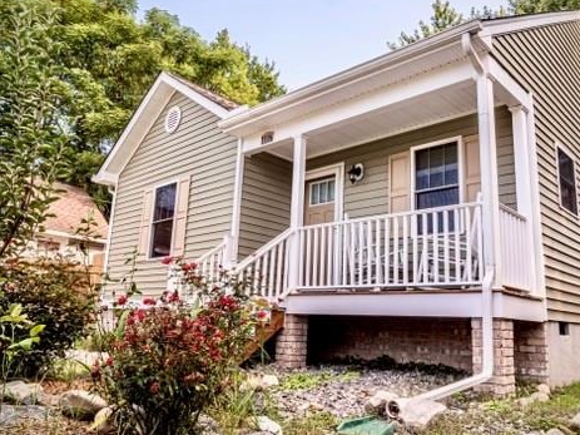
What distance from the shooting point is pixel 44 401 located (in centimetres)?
352

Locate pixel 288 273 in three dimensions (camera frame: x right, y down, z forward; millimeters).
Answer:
(-12, 752, 6453)

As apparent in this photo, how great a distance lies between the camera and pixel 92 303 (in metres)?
4.43

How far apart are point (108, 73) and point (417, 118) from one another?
14076 mm

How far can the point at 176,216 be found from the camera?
913 cm

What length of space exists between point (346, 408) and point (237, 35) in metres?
20.9

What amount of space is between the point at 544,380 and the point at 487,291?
5.60 ft

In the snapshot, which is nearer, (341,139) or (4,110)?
(4,110)

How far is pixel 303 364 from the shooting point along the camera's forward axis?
6.18 m

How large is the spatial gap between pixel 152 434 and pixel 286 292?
3558 mm

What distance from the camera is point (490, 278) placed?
462 centimetres

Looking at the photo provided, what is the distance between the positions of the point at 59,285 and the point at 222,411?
241cm

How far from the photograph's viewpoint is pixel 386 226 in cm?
532

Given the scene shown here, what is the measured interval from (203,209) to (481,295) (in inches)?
210

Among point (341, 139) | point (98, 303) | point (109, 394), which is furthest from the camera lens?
point (341, 139)

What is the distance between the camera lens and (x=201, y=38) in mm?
18943

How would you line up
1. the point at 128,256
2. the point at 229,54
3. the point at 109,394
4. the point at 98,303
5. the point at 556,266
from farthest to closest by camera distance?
the point at 229,54, the point at 128,256, the point at 556,266, the point at 98,303, the point at 109,394

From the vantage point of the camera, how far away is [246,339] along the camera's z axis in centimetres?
343

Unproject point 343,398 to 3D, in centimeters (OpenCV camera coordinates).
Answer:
(50, 166, 443)

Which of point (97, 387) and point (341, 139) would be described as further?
point (341, 139)

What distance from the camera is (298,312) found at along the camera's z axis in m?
6.14

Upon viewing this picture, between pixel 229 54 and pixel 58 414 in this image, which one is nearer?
pixel 58 414

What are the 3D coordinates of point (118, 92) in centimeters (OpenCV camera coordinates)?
(-620, -453, 1790)
